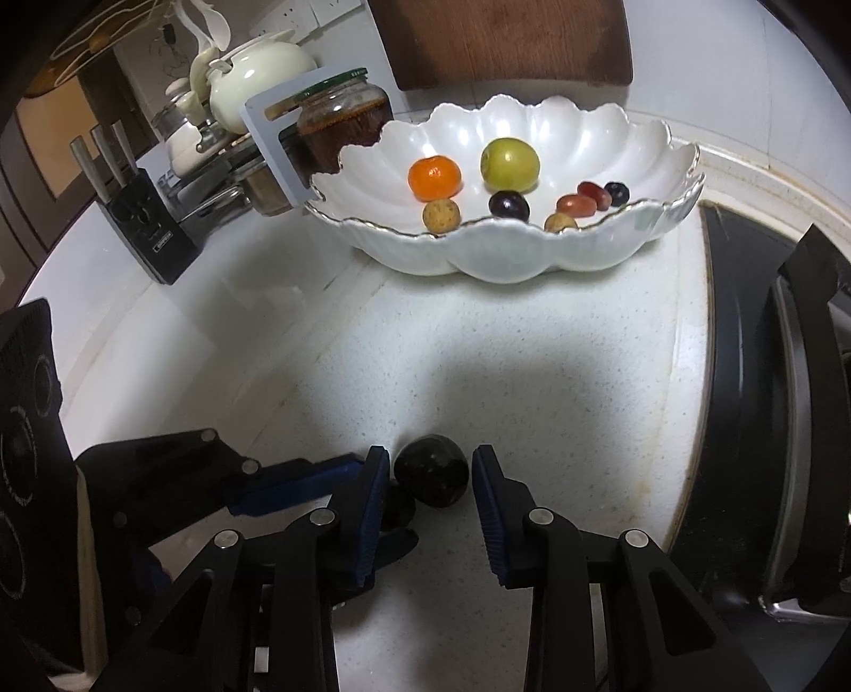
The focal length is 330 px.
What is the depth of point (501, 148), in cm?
20.3
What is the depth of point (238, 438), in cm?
17.8
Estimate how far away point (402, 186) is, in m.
0.271
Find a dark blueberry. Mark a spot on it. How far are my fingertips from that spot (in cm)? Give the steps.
Where the fingertips would meet: pixel (433, 455), depth ≈ 12.9 cm
Dark blueberry: pixel (432, 469), depth ≈ 11.4 cm
Forward = object depth − fingertip depth = 11.4 − 12.9 = -1.5 cm
Right of the fingertips ≈ 0.0 cm
Down from the fingertips ≈ 0.1 cm
Distance = √(forward² + right² + down²) = √((-1.5)² + 0.0² + 0.1²) = 1.5 cm
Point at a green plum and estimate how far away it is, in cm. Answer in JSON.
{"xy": [509, 162], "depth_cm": 20.4}
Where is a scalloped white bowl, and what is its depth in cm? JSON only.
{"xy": [367, 203], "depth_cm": 24.3}
